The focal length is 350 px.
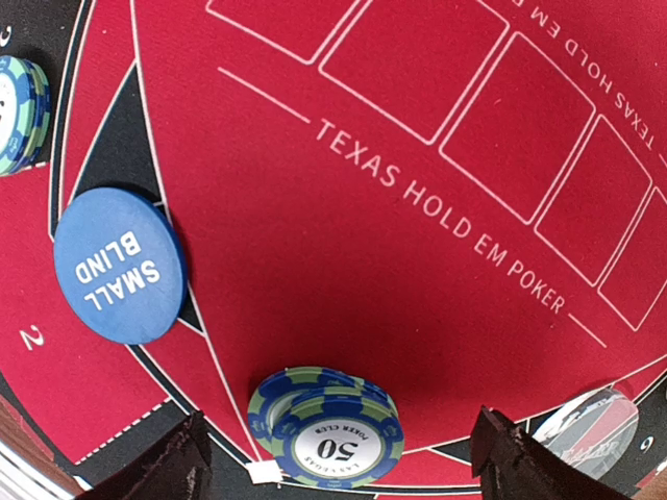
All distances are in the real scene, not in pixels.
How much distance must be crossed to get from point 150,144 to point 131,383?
8.0 centimetres

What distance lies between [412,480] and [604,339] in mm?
91

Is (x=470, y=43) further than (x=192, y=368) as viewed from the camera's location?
No

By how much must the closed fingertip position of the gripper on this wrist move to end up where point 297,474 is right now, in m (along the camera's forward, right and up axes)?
(0.003, -0.015, -0.017)

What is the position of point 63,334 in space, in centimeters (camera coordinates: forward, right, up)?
(9.8, -9.9, -3.2)

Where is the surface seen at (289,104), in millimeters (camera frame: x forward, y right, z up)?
(84, -12, 36)

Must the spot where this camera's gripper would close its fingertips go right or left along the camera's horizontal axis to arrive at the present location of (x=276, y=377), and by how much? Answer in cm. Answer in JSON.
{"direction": "left", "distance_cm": 1.9}

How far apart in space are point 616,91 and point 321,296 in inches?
4.52

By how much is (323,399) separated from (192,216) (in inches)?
2.39

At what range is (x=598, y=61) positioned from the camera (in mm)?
80

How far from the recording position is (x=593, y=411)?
4.00 inches

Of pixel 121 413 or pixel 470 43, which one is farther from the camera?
pixel 121 413

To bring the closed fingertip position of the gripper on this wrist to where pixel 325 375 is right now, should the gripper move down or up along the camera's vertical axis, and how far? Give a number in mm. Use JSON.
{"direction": "up", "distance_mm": 19}

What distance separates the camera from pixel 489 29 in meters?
0.08

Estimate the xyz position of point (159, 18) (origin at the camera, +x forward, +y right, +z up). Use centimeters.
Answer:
(7.6, -5.0, 6.4)

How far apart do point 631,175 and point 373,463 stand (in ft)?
0.41

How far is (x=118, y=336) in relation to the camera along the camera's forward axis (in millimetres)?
94

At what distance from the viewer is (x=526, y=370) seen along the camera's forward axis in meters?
0.10

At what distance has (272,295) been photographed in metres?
0.10

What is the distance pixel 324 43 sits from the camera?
0.263 ft

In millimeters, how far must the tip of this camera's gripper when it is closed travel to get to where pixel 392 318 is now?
37

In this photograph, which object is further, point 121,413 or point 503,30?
point 121,413

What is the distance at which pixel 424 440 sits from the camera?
4.28 inches

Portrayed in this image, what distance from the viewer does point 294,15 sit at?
0.08 meters

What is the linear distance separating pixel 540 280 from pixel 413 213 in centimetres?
4.7
